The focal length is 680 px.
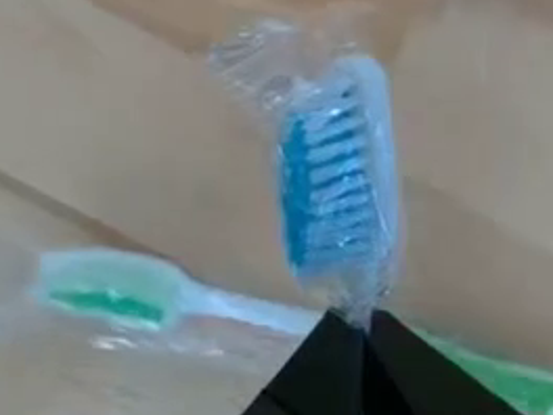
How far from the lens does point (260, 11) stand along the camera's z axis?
135mm

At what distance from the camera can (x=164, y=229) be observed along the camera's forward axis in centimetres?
15.3

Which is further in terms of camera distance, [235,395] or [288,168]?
[235,395]

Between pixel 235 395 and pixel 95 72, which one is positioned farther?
pixel 235 395

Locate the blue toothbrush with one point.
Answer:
(332, 191)

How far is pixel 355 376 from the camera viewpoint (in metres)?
0.080

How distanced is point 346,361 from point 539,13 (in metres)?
0.082

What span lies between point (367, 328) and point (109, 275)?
80mm

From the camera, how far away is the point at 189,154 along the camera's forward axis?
0.146m

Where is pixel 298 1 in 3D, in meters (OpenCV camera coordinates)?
(0.004, -0.040, 0.133)

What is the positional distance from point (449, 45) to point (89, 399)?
0.394 ft

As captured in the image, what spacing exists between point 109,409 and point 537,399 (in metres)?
0.103

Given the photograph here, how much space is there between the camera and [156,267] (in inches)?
6.13

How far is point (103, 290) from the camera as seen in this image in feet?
0.524

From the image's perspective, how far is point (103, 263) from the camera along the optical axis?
6.20 inches

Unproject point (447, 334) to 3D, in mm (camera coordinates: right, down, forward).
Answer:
(39, 29, 153)

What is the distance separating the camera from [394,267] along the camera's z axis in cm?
14.9
